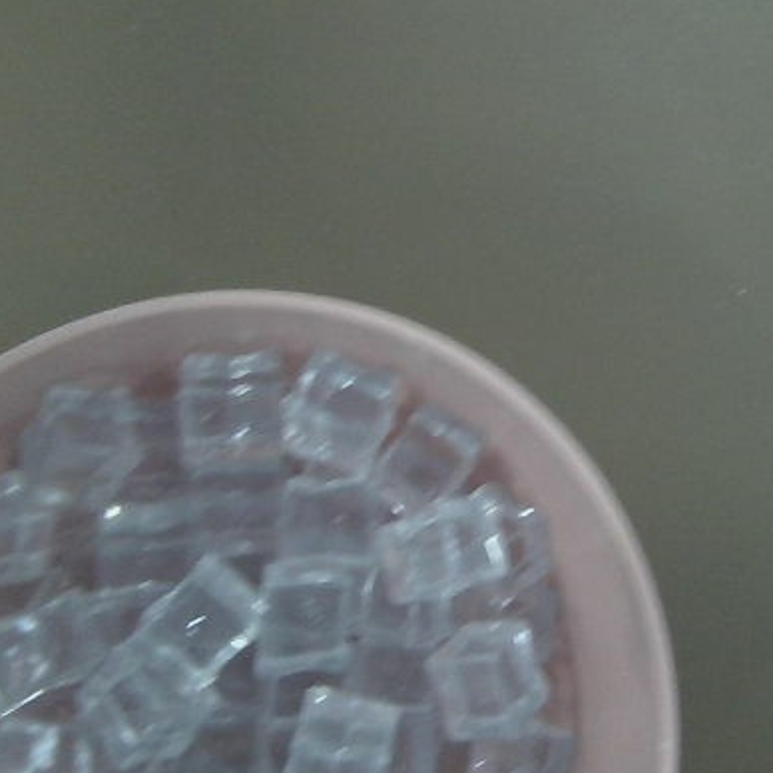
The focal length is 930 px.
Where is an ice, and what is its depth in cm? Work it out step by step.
Position in the image: (487, 676)
Opposite edges: (472, 625), (504, 736)
Span in the image = sqrt((504 - 472)^2 + (736 - 625)^2) = 116 px
True span ≈ 2.8 cm
Depth = focal length * true span / span in the image = 930 * 2.8 / 116 = 22.4 cm
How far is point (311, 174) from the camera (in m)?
0.319
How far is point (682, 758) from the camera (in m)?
0.298
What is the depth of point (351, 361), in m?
0.230
